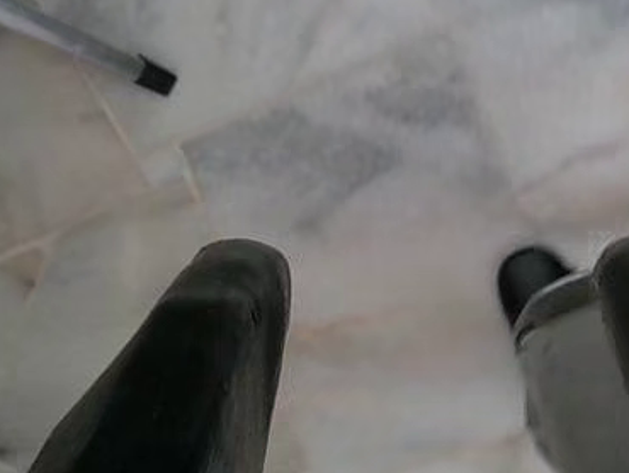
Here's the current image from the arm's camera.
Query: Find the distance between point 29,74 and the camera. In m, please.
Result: Point 29,74 sits about 0.685 metres away.
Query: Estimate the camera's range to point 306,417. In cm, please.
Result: Point 306,417 sits about 65.4 centimetres away.
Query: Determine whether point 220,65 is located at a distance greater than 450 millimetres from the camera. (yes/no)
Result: Yes.
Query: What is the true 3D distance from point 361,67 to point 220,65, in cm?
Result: 12.9 centimetres or so.
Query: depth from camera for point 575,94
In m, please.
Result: Approximately 0.572 metres.
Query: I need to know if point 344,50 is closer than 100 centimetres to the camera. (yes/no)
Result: Yes.
